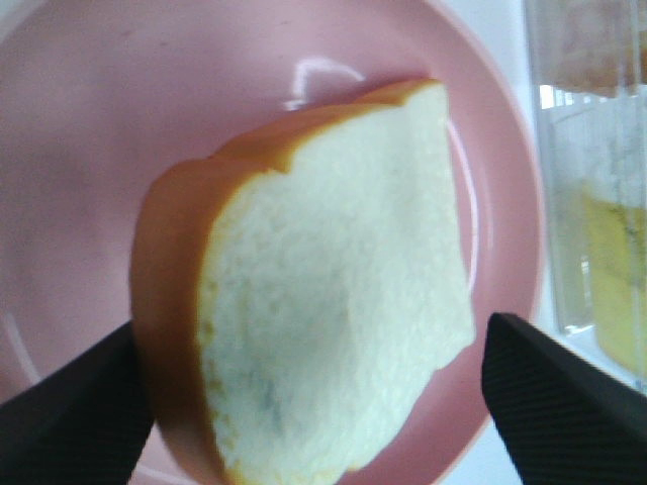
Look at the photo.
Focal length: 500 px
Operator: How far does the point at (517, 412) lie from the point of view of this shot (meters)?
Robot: Its depth is about 0.105 meters.
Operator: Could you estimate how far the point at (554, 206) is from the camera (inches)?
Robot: Looks like 9.5 inches.
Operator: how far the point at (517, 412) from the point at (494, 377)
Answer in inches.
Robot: About 0.4 inches.
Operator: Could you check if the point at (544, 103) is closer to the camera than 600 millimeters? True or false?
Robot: true
